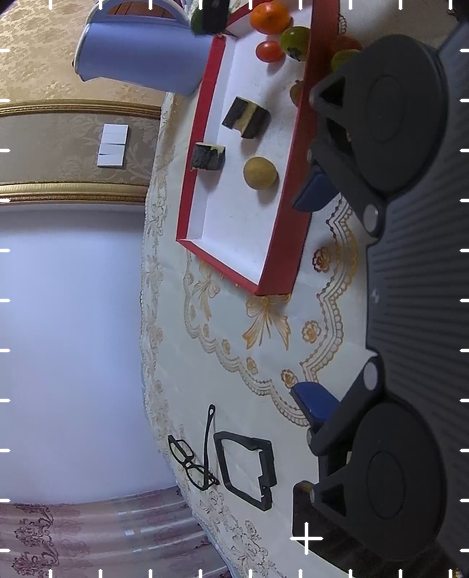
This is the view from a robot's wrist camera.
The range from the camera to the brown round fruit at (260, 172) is 200 mm.
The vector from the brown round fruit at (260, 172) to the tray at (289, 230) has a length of 61 mm.
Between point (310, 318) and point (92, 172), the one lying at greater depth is point (92, 172).
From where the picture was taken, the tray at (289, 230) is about 178 mm away.
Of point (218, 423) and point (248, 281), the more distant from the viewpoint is point (218, 423).
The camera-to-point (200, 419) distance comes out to 374 mm.
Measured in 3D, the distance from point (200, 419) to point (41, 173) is 875 mm.
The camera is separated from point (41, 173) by 661 mm.
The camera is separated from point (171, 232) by 452 mm.
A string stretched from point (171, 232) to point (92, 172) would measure 549 mm.
